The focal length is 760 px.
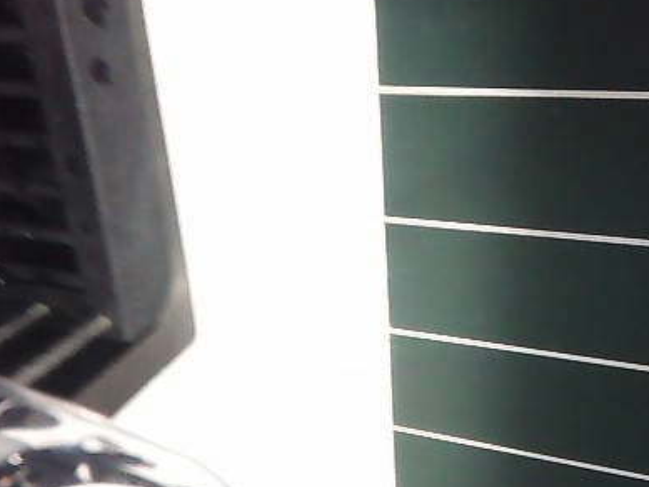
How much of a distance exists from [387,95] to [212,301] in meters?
0.145

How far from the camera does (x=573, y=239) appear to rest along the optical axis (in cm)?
40.4

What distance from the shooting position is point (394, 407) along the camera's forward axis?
0.500 metres

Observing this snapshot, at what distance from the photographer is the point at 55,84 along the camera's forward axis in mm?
279

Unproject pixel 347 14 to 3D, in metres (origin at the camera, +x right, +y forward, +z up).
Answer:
(0.012, 0.389, 0.116)

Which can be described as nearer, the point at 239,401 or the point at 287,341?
the point at 239,401

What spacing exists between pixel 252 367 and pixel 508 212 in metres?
0.169

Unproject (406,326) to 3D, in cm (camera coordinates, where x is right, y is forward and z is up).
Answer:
(5.1, 46.9, -5.2)

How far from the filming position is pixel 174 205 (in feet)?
1.119

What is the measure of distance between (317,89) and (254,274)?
108mm

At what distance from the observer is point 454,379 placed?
1.545ft

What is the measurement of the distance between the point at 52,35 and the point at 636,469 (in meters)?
0.391

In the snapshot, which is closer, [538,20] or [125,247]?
[125,247]

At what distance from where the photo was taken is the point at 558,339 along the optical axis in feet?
1.416

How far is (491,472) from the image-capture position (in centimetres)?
48.9

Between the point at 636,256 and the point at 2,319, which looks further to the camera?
the point at 636,256

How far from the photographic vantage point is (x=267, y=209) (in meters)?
0.432

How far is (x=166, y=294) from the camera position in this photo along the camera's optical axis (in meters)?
0.338

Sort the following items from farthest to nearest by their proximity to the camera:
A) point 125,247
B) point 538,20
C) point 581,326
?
point 581,326 → point 538,20 → point 125,247

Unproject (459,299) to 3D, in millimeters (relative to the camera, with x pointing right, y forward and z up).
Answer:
(80, 447, -33)

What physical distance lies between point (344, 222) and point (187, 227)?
4.37 inches

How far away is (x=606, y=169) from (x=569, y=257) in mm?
53

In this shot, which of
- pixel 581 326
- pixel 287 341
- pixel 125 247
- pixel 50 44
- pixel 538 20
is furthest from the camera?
pixel 287 341
